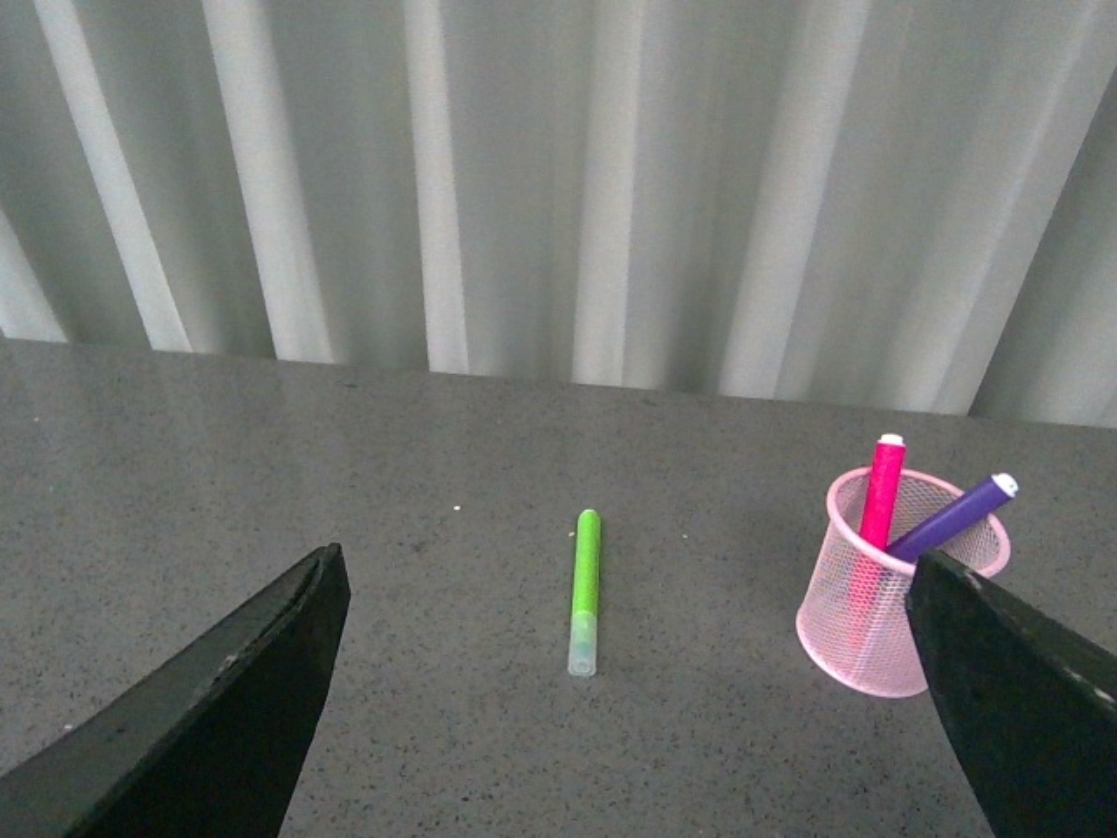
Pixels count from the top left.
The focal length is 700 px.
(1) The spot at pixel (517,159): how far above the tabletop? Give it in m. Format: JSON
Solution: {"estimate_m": 0.20}
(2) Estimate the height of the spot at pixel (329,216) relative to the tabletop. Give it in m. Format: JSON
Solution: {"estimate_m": 0.15}
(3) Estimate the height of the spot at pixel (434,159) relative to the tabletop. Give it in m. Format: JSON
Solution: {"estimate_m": 0.21}
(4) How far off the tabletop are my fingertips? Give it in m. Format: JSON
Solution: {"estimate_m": 0.25}
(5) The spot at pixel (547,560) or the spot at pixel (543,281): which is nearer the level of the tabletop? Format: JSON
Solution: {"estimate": "spot at pixel (547,560)"}
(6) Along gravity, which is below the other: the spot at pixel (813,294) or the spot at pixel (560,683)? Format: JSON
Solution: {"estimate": "spot at pixel (560,683)"}
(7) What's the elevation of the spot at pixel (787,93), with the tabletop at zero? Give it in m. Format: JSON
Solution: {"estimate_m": 0.27}
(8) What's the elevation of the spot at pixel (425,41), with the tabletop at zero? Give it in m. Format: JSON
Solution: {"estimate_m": 0.29}
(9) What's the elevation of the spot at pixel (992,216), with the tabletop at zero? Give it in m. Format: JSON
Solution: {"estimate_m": 0.19}
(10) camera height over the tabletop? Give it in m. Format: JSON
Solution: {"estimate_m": 0.32}
